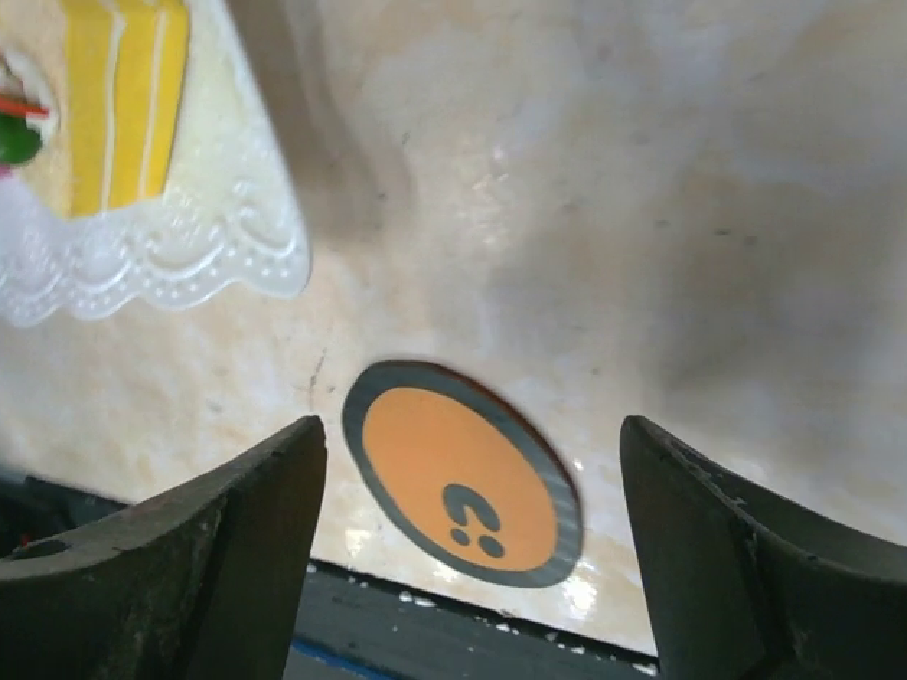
The gap from the gripper tips to the coaster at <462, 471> is around 2in.
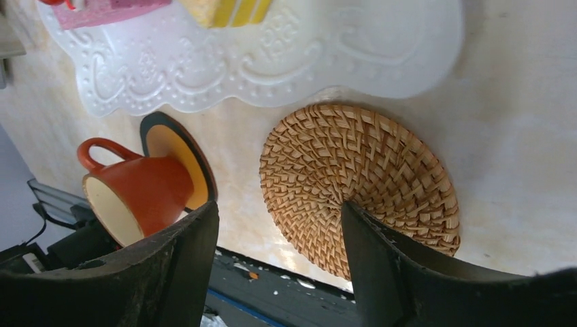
The gap from the gripper tips to the orange mug at <136, 193> is around 4in.
